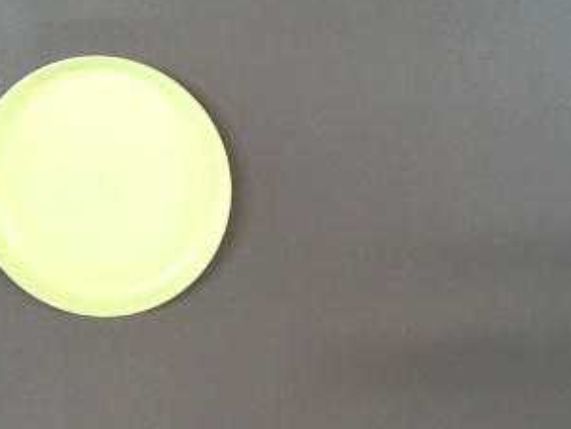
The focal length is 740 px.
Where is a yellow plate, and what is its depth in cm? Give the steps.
Pixel: (99, 162)
Edges: (100, 57), (100, 316)
Apparent size = 316 - 57 = 259 px
Actual size ~ 18.4 cm
Depth = focal length * actual size / apparent size = 740 * 18.4 / 259 = 52.6 cm
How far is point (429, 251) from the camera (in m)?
0.542
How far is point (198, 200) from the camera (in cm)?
52.7
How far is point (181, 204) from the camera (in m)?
0.529
